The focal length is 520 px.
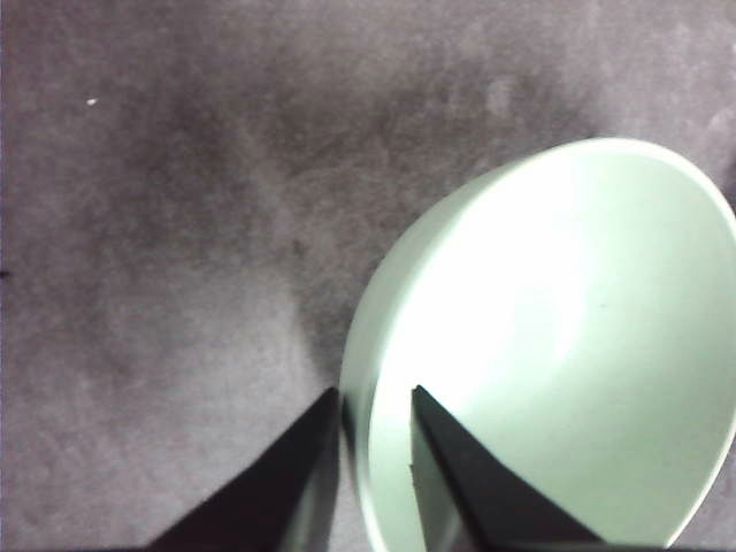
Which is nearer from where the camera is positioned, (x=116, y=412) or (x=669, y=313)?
(x=116, y=412)

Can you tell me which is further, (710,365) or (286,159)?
(710,365)

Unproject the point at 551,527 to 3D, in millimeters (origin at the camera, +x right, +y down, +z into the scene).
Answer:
(23, 33, 69)

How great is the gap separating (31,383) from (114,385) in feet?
0.063

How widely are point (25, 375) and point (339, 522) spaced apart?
10.7 centimetres

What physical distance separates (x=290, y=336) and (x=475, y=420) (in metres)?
0.068

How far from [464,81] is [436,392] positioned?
0.101 m

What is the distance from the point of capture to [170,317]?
0.145 metres

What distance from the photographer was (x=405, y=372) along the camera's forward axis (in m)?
0.158

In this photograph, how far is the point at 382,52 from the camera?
6.14 inches

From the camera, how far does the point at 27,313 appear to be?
0.431 feet

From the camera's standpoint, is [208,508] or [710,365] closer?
[208,508]

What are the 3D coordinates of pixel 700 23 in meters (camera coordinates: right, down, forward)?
(0.128, -0.100, 0.205)

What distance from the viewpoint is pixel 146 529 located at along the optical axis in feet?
0.502

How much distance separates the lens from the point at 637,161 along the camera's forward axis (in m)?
0.129

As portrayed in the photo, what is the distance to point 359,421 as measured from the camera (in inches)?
4.04

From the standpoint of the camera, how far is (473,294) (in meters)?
0.168

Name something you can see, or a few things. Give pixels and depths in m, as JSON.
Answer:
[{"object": "green bowl", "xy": [552, 346], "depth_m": 0.183}]
